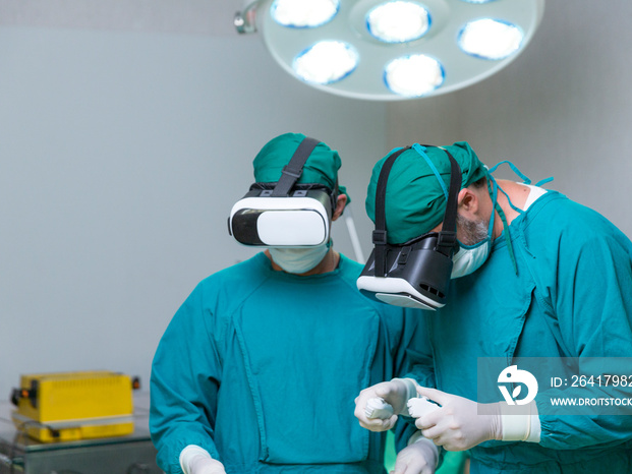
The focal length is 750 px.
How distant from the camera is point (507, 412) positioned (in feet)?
4.16

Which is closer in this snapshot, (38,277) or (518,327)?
(518,327)

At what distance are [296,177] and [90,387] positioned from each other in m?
1.54

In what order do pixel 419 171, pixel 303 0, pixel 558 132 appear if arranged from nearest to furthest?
1. pixel 419 171
2. pixel 303 0
3. pixel 558 132

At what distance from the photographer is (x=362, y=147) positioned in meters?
3.74

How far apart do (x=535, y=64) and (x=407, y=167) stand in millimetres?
1896

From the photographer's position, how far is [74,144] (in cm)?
327

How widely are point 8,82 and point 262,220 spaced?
2.24 metres

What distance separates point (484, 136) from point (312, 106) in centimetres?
85

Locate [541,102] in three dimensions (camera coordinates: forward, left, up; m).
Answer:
(2.96, -0.89, 0.53)

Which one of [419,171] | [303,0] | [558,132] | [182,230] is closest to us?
[419,171]

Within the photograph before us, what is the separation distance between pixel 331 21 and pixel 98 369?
2.09m

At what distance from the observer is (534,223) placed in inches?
54.0

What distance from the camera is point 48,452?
245 cm

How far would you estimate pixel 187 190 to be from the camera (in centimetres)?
344

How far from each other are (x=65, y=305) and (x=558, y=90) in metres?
2.21

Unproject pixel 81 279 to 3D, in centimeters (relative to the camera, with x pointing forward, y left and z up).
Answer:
(326, 102, -18)

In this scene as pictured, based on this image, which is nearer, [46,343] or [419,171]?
[419,171]

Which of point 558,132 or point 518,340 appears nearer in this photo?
point 518,340

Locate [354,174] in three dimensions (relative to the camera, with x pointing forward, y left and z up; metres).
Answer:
(3.71, -0.19, 0.31)

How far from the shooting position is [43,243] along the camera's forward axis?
321 centimetres

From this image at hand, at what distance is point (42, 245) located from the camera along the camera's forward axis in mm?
3208

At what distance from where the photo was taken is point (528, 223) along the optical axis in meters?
1.39
